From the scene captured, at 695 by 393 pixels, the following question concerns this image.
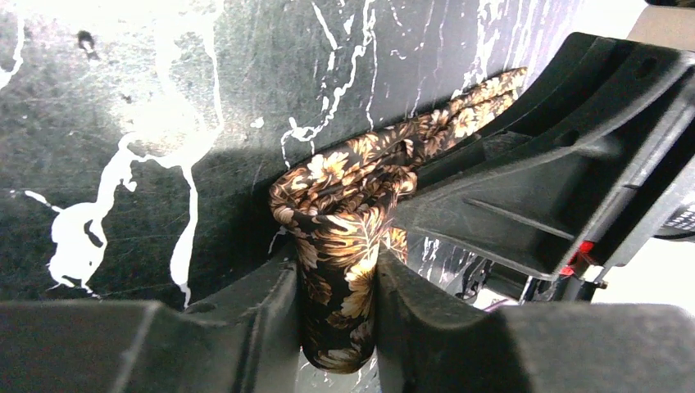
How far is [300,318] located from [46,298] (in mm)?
67

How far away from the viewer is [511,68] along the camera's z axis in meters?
0.314

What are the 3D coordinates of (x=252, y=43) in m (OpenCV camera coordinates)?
(-0.025, -0.044, 0.100)

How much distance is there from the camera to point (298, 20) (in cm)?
11.0

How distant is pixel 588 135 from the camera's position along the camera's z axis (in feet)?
0.429

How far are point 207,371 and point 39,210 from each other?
5.8 centimetres

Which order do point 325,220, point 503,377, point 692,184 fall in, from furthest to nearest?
point 692,184 > point 325,220 > point 503,377

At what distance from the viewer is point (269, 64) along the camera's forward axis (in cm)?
10.7

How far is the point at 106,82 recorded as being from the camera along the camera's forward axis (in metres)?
0.075

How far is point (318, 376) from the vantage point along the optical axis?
20.9 cm

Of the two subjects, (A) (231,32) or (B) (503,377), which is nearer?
(B) (503,377)

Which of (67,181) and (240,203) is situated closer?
(67,181)

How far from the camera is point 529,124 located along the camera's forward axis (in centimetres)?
17.1

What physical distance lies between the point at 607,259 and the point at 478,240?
5.4 cm

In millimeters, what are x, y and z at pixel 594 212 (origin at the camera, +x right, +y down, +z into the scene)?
(103, 5, 143)

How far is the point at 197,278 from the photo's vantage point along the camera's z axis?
113mm

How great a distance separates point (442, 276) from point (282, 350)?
1.015ft
